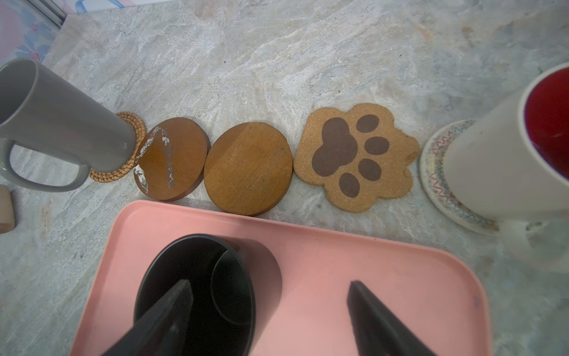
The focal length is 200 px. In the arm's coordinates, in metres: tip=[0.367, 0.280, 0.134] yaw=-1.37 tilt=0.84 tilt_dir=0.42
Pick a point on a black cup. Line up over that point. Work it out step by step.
Black cup: at (230, 268)
Spot straight below the gripper: (293, 272)
Error right in the image ≈ -0.065 m
Error up in the image ≈ 0.003 m
Image right, in the arm's axes = (cos(yaw), sin(yaw)) = (cos(-1.37), sin(-1.37)) = (0.199, -0.980)
Image up, in the arm's axes = (-sin(yaw), cos(yaw)) = (0.980, 0.199)
Move = error right · image right + error up · image up = -0.065 · (0.199, -0.980) + 0.003 · (0.980, 0.199) = (-0.010, 0.064) m
New position = tip + move = (0.367, 0.280) + (-0.010, 0.064) = (0.357, 0.344) m
Distance to move = √((-0.010)² + 0.064²) = 0.065 m
Lined up before the move (within 0.02 m)? 0.065 ≥ 0.02, so no
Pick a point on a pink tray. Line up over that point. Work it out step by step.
Pink tray: at (419, 279)
Spot straight below the gripper: (293, 272)
Error right in the image ≈ 0.110 m
Error up in the image ≈ -0.005 m
Image right, in the arm's axes = (cos(yaw), sin(yaw)) = (cos(-1.37), sin(-1.37)) = (0.199, -0.980)
Image up, in the arm's axes = (-sin(yaw), cos(yaw)) = (0.980, 0.199)
Move = error right · image right + error up · image up = 0.110 · (0.199, -0.980) + (-0.005) · (0.980, 0.199) = (0.017, -0.109) m
New position = tip + move = (0.367, 0.280) + (0.017, -0.109) = (0.384, 0.171) m
Distance to move = √(0.017² + (-0.109)²) = 0.110 m
Lined up before the move (within 0.02 m)? 0.110 ≥ 0.02, so no
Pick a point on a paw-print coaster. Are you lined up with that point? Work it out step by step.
Paw-print coaster: at (354, 156)
Spot straight below the gripper: (293, 272)
Error right in the image ≈ 0.071 m
Error up in the image ≈ 0.108 m
Image right, in the arm's axes = (cos(yaw), sin(yaw)) = (cos(-1.37), sin(-1.37)) = (0.199, -0.980)
Image up, in the arm's axes = (-sin(yaw), cos(yaw)) = (0.980, 0.199)
Move = error right · image right + error up · image up = 0.071 · (0.199, -0.980) + 0.108 · (0.980, 0.199) = (0.120, -0.048) m
New position = tip + move = (0.367, 0.280) + (0.120, -0.048) = (0.487, 0.232) m
Distance to move = √(0.120² + (-0.048)²) = 0.129 m
Lined up (within 0.02 m)? 0.129 ≥ 0.02, so no
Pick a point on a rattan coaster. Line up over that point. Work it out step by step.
Rattan coaster: at (129, 116)
Spot straight below the gripper: (293, 272)
Error right in the image ≈ -0.243 m
Error up in the image ≈ 0.206 m
Image right, in the arm's axes = (cos(yaw), sin(yaw)) = (cos(-1.37), sin(-1.37)) = (0.199, -0.980)
Image up, in the arm's axes = (-sin(yaw), cos(yaw)) = (0.980, 0.199)
Move = error right · image right + error up · image up = -0.243 · (0.199, -0.980) + 0.206 · (0.980, 0.199) = (0.154, 0.279) m
New position = tip + move = (0.367, 0.280) + (0.154, 0.279) = (0.521, 0.559) m
Distance to move = √(0.154² + 0.279²) = 0.319 m
Lined up before the move (within 0.02 m)? 0.319 ≥ 0.02, so no
